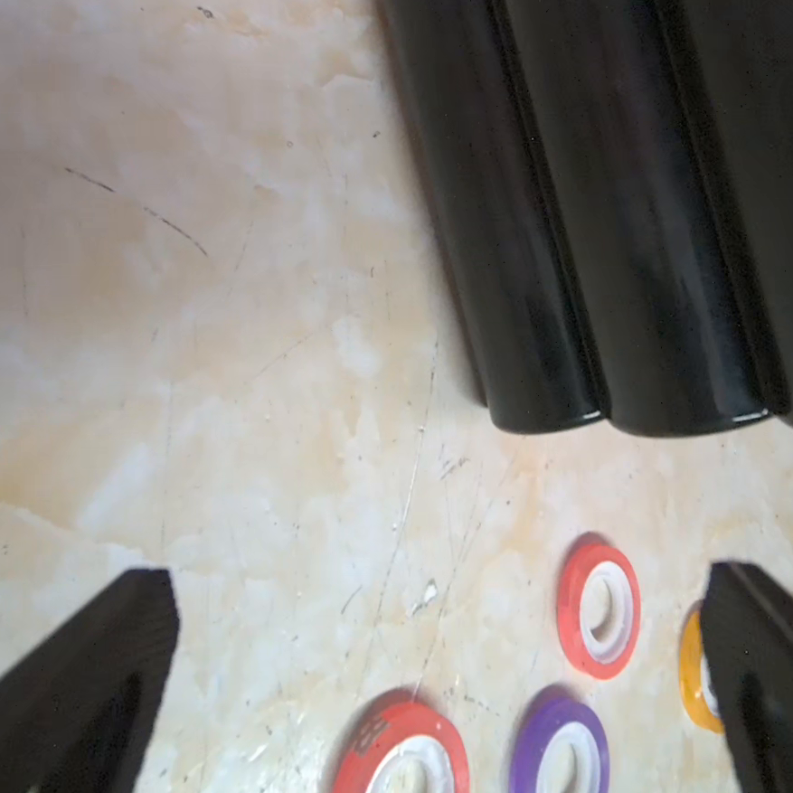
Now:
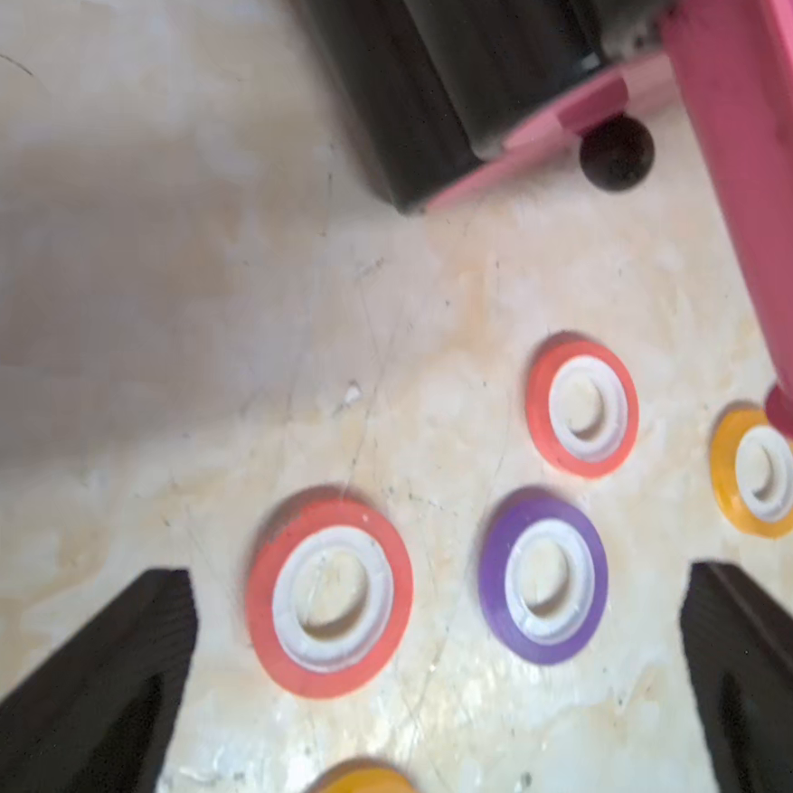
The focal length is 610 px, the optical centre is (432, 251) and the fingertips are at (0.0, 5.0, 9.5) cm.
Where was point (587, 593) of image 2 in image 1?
[592, 792]
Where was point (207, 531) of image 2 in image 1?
[302, 737]
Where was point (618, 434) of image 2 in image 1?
[624, 636]
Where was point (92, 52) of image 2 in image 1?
[258, 237]
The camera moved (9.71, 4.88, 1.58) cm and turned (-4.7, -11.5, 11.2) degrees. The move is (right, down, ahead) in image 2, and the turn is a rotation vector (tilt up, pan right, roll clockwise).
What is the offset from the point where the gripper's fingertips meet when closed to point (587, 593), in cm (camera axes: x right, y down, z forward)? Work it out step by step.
Same point in image 1: (592, 792)
Lens distortion: small
Without the rotation = (592, 792) rotated by (4.7, 11.5, -11.2) degrees = (819, 699)
Parallax in x = 819 - 587 = 232 px
Pixels from centre = 819 - 432 = 387 px
Depth = (focal length · move right - pixels from centre · move ahead) / parallax = (610 · 9.71 - 387 · 1.58) / 232 = (5923.1 - 611.46) / 232 = 5311.64 / 232 = 22.9 cm
Right of the camera ≈ 5.8 cm
Down from the camera ≈ 12.0 cm
Offset = (right, down, depth) - fingertips = (5.8, 12.0, 22.9) - (0.0, 5.0, 9.5) = (5.8, 7.0, 13.4) cm
Is that point where the fingertips would close? no
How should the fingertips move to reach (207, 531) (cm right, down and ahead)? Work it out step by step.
Same point in image 1: (302, 737)
Lens distortion: small
Without the rotation = (302, 737) rotated by (4.7, 11.5, -11.2) degrees = (515, 660)
Parallax in x = 515 - 207 = 308 px
Pixels from centre = 515 - 432 = 83 px
Depth = (focal length · move right - pixels from centre · move ahead) / parallax = (610 · 9.71 - 83 · 1.58) / 308 = (5923.1 - 131.14) / 308 = 5791.96 / 308 = 18.8 cm
Right of the camera ≈ -7.0 cm
Down from the camera ≈ 8.1 cm
Offset = (right, down, depth) - fingertips = (-7.0, 8.1, 18.8) - (0.0, 5.0, 9.5) = (-7.0, 3.1, 9.3) cm
Is that point where the fingertips would close? no
